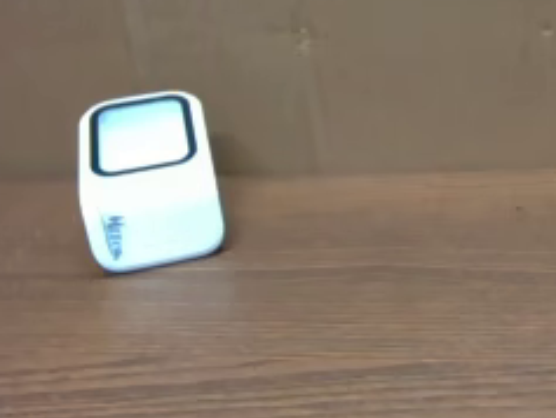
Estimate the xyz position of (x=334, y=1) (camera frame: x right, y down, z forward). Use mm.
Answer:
(46, -163, 596)

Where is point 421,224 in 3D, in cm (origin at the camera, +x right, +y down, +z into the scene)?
(10.6, 1.1, 55.2)

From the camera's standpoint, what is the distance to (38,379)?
0.456 metres

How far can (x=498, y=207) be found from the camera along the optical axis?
0.555m

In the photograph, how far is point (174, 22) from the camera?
2.116 feet

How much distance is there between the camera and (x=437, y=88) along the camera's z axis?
60.1 centimetres

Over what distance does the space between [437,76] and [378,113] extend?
59 mm

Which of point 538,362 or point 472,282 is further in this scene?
point 472,282

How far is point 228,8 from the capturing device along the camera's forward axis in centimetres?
62.5

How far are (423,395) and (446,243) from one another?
0.524 feet

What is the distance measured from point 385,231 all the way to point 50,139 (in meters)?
0.345

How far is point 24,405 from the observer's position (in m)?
0.438

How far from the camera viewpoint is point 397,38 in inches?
23.33

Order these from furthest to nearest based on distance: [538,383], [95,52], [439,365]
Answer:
[95,52]
[439,365]
[538,383]

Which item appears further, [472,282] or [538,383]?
[472,282]

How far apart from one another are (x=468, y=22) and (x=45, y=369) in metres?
0.377

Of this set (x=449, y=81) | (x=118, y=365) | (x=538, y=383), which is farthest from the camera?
(x=449, y=81)

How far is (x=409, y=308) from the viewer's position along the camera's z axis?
0.456 meters

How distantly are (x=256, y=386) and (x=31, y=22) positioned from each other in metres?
0.417

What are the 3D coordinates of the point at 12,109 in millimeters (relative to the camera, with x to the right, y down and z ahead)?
(-232, -90, 732)

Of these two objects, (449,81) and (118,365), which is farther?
(449,81)

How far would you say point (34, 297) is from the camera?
54.5 centimetres

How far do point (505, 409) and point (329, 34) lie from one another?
35.0 cm
